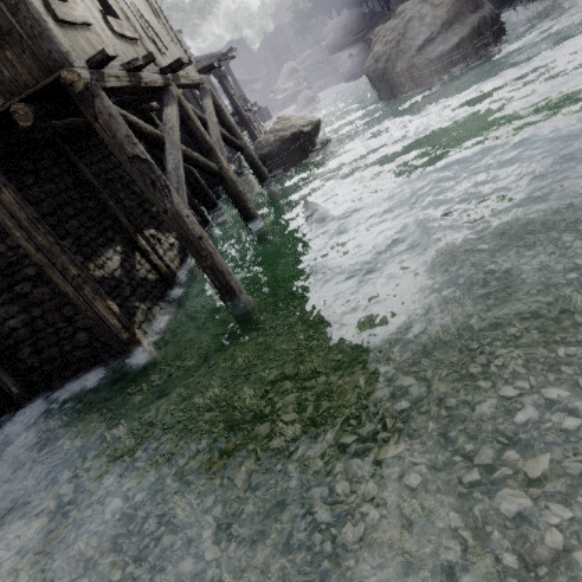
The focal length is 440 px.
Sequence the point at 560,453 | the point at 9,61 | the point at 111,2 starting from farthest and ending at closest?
1. the point at 111,2
2. the point at 9,61
3. the point at 560,453

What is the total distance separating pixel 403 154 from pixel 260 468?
11.8m

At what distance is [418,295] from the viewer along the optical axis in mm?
6637

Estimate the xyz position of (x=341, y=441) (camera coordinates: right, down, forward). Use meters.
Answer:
(0.55, 1.63, 4.62)

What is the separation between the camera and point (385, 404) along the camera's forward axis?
4.89 metres

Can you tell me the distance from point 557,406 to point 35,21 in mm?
8505

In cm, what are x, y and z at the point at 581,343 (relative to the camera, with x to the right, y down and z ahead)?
(298, 54, 420)

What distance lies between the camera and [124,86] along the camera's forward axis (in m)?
9.05

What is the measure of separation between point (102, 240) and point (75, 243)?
85 centimetres

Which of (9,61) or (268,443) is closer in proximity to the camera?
(268,443)

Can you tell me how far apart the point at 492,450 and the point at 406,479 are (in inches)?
32.3

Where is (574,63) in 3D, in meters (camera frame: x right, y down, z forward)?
(8.12, -6.44, 12.68)

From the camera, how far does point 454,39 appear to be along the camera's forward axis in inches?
808

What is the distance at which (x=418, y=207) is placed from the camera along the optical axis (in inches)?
387

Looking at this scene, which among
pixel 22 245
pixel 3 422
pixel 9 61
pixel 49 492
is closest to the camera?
pixel 49 492

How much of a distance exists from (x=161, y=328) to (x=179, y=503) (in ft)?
18.5

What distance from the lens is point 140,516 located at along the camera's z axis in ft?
17.3

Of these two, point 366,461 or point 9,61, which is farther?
point 9,61

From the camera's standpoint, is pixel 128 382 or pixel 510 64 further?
pixel 510 64

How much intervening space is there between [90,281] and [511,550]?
8.14 meters

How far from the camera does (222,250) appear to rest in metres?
14.3

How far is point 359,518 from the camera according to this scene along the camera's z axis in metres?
3.74

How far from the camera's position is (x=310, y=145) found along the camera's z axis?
21757 mm
